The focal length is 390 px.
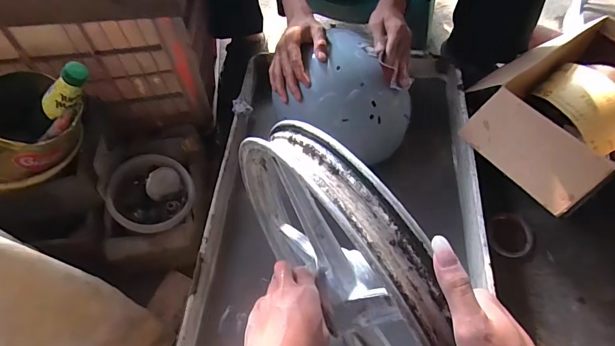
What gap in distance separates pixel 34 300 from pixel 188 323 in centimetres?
21.5

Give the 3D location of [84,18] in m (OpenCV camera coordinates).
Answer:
(-0.383, -0.264, 0.666)

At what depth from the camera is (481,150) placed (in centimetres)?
73.0

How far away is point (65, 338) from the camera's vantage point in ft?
1.76

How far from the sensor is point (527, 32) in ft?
2.81

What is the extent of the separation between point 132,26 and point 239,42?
1.216 feet

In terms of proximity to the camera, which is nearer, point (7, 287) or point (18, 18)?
point (7, 287)

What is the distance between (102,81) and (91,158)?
0.676 ft

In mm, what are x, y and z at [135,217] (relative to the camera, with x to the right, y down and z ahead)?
(-309, 79, 697)

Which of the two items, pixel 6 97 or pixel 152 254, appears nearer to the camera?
pixel 6 97

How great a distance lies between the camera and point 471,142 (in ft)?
2.43

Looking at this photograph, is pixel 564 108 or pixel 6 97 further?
pixel 564 108

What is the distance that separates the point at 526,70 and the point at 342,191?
60.2cm

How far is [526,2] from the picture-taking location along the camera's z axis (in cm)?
81.8

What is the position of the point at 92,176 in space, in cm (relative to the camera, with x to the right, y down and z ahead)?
(-37.0, 0.6, 67.0)

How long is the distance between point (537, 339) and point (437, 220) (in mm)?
269

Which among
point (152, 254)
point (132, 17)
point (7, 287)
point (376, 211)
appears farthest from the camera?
point (152, 254)

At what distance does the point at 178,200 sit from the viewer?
2.443ft

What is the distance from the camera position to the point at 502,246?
75.8cm

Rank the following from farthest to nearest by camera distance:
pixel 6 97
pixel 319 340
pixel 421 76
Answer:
pixel 421 76 > pixel 6 97 > pixel 319 340

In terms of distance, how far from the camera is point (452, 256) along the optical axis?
289 mm

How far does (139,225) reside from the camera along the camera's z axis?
701 millimetres

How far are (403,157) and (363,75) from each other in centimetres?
27.5
